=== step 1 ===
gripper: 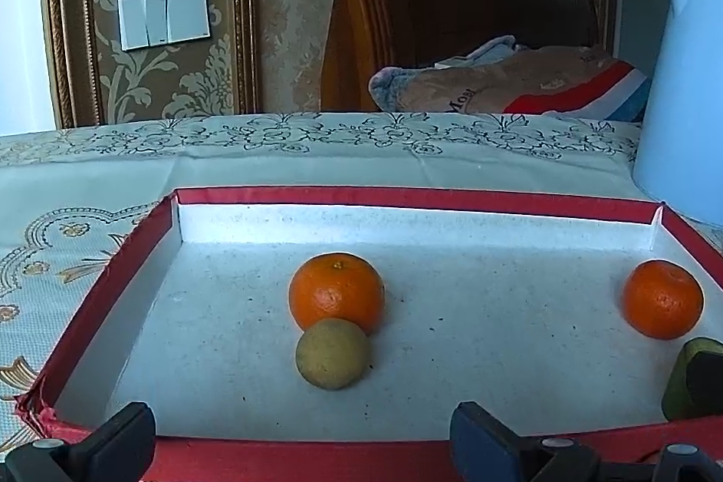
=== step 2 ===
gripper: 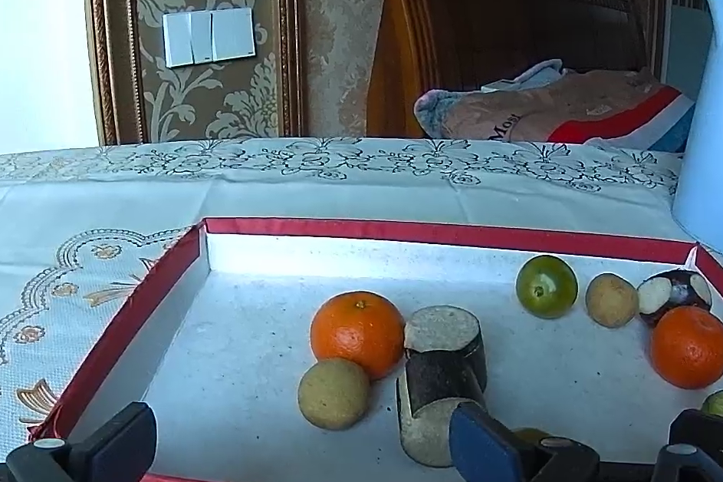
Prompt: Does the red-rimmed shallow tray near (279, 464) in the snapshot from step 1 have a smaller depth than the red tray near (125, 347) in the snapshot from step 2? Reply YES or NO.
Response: YES.

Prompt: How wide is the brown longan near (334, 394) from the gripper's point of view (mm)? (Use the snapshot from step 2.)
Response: 29

